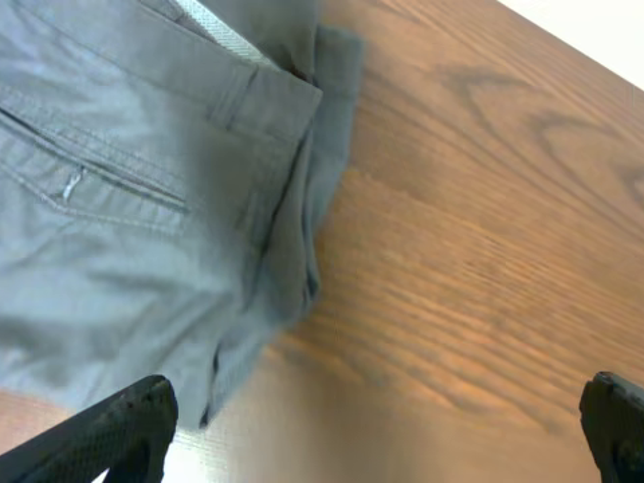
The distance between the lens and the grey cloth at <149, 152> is 26.0 centimeters.
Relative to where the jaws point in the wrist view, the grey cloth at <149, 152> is 0.7 centimeters up.
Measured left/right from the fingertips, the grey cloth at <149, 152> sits 13.7 centimeters to the left.
